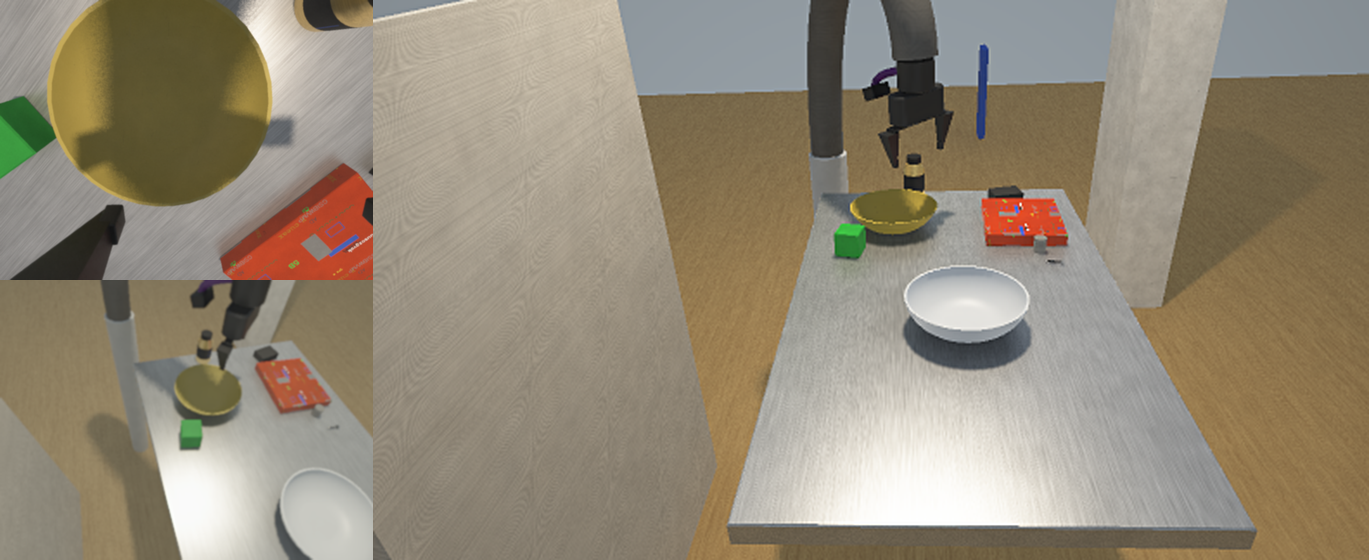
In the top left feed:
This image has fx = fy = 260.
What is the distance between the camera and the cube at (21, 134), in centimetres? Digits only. 19.1
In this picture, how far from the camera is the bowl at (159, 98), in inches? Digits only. 8.7
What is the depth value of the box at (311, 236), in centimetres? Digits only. 25.5
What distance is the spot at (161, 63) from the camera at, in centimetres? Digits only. 21.2
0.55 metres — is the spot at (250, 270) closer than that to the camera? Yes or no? Yes
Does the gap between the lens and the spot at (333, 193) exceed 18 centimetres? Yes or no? Yes
